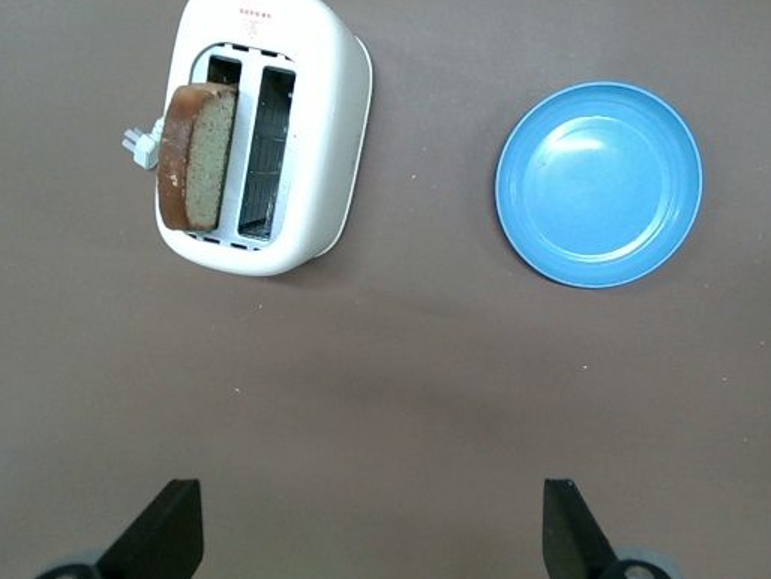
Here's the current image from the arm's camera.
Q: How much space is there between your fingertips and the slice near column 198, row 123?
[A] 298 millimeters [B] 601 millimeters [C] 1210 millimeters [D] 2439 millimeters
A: [A] 298 millimeters
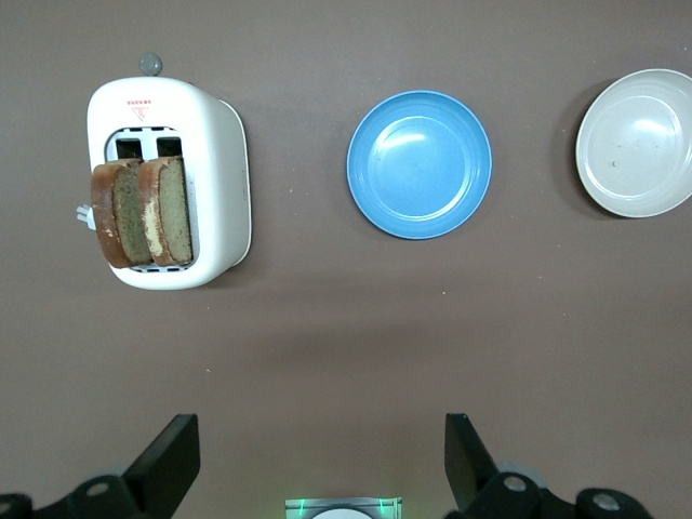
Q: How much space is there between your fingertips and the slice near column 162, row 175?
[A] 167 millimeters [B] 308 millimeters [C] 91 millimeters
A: [B] 308 millimeters
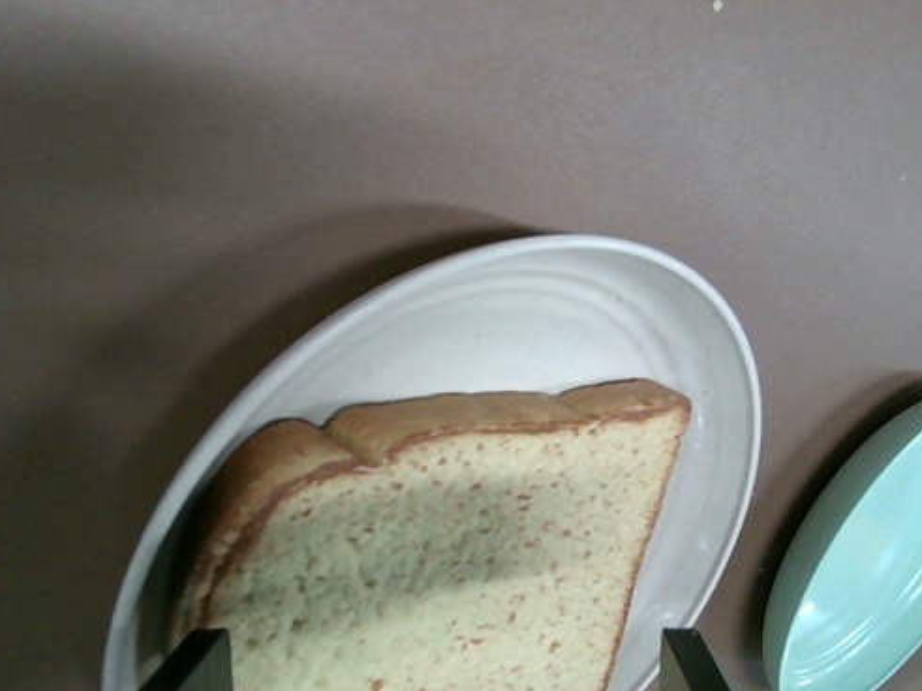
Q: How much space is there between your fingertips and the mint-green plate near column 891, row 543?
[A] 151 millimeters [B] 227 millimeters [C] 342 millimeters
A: [C] 342 millimeters
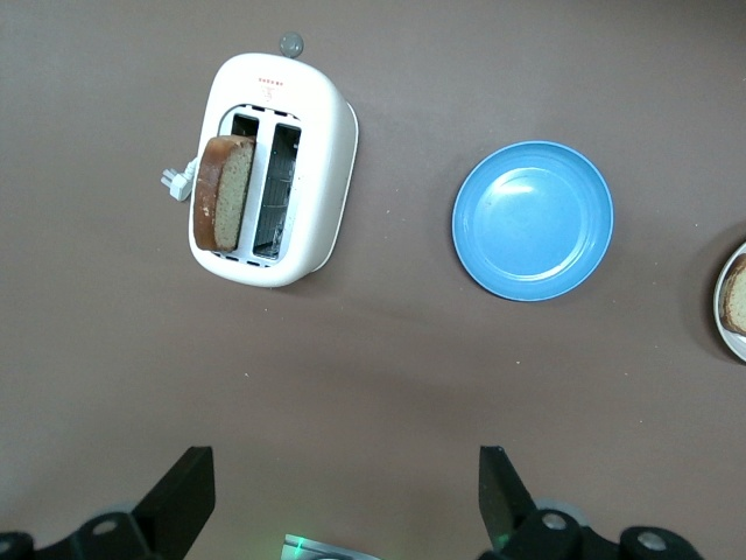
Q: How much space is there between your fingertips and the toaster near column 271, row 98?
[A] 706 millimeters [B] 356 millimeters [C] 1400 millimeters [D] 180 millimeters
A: [B] 356 millimeters
